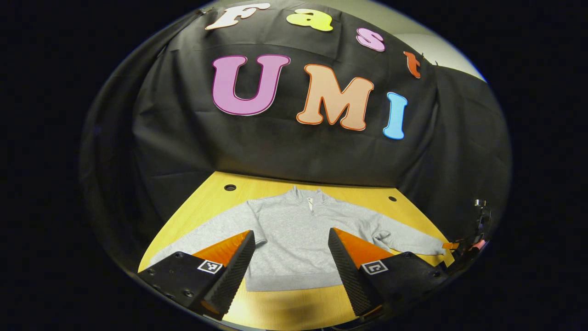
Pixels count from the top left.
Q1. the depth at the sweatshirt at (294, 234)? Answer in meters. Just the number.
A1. 0.393

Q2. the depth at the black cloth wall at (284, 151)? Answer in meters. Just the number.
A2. 0.616

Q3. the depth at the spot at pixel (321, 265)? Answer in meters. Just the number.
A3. 0.284

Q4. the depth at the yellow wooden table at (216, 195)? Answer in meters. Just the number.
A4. 0.500

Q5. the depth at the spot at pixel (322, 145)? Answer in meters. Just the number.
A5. 0.608

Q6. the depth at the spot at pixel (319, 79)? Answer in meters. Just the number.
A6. 0.459

